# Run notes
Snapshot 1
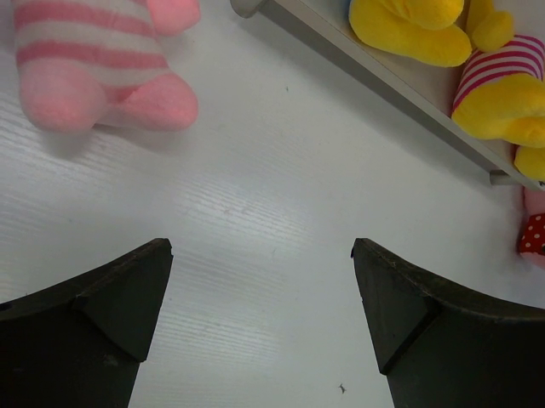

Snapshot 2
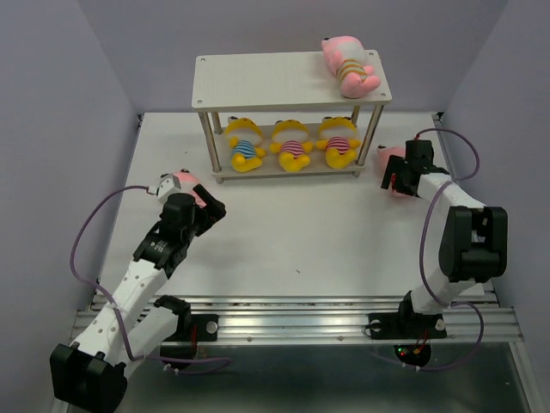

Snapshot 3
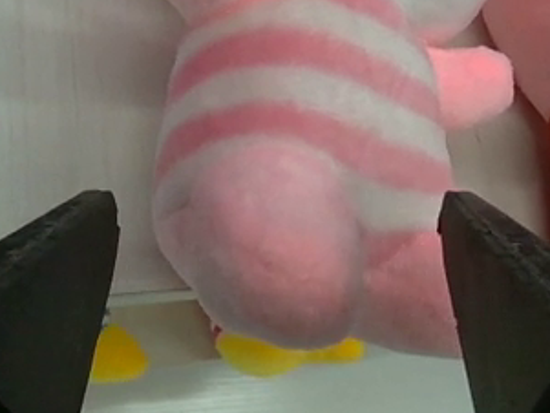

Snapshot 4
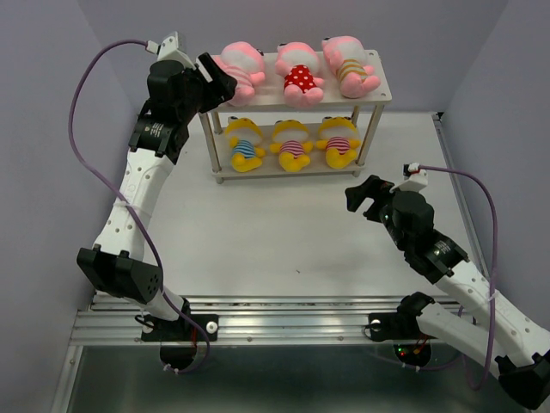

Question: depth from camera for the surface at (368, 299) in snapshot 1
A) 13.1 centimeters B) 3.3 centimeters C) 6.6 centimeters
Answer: A) 13.1 centimeters

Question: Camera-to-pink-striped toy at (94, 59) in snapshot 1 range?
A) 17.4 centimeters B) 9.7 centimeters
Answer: A) 17.4 centimeters

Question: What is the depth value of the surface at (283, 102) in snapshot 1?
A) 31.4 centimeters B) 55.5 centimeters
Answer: A) 31.4 centimeters

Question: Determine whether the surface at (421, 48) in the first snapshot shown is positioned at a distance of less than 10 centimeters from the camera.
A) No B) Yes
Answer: A) No

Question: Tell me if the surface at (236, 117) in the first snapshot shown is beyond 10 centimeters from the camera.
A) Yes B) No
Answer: A) Yes

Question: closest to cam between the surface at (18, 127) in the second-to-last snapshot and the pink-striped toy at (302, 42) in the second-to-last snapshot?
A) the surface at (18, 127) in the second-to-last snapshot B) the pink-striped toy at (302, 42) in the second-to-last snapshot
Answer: B) the pink-striped toy at (302, 42) in the second-to-last snapshot

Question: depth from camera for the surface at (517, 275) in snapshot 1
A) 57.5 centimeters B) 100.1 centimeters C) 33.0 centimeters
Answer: A) 57.5 centimeters

